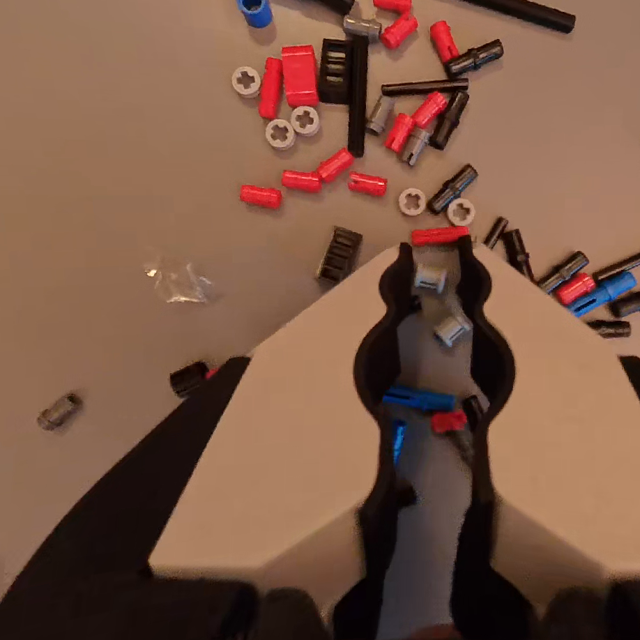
- foreground pick, point (527, 408) vs point (471, 100): point (527, 408)
- depth to point (516, 314) (inches): 3.9
- point (477, 376) distance from lens (inches): 4.2
- point (249, 509) depth (inches): 2.9
- point (38, 488) z distance from camera (inches): 6.8
